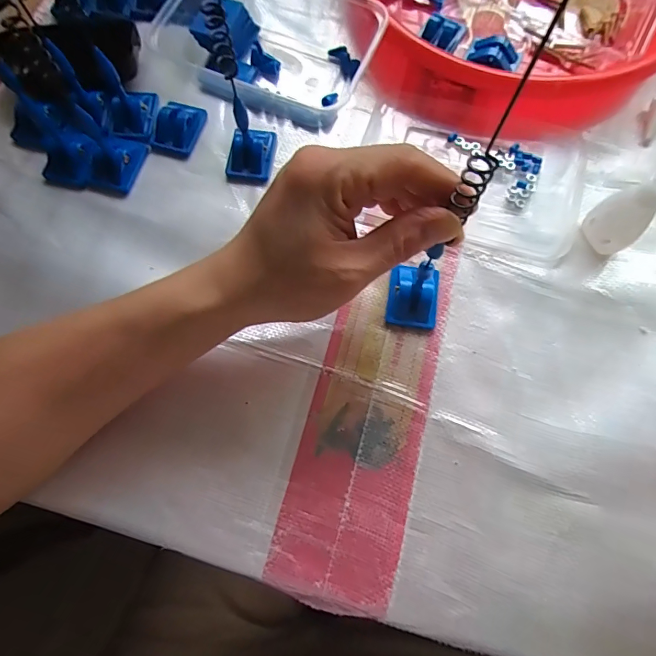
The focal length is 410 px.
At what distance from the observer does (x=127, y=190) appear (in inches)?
12.58

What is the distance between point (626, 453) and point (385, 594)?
0.169m

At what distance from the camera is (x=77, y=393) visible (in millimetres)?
210

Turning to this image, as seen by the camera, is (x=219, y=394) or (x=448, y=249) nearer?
(x=219, y=394)

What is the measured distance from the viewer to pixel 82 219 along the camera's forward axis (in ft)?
0.997

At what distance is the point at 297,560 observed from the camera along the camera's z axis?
0.239 m

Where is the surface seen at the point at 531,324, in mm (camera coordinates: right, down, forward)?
(142, -2, 283)

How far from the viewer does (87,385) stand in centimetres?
20.9

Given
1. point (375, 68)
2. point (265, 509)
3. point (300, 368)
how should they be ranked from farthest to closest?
point (375, 68) → point (300, 368) → point (265, 509)

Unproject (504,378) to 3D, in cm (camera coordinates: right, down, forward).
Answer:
(11.8, 3.4, 27.2)

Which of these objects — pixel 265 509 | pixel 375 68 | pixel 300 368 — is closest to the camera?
pixel 265 509

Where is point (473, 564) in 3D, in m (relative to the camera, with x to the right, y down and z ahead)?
(0.085, 0.138, 0.237)

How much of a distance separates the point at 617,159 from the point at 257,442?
35.0 cm

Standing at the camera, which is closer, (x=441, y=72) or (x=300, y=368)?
(x=300, y=368)

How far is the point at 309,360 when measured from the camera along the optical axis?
275 mm

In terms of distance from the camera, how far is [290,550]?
241mm

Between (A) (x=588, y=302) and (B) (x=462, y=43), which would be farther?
(B) (x=462, y=43)

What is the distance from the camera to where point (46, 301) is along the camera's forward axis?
0.951 feet

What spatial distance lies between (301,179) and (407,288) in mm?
126

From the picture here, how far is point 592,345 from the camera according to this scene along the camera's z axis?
27.8cm

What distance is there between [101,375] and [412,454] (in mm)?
184

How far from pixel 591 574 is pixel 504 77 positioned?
1.208 ft

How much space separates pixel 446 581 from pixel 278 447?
0.125m
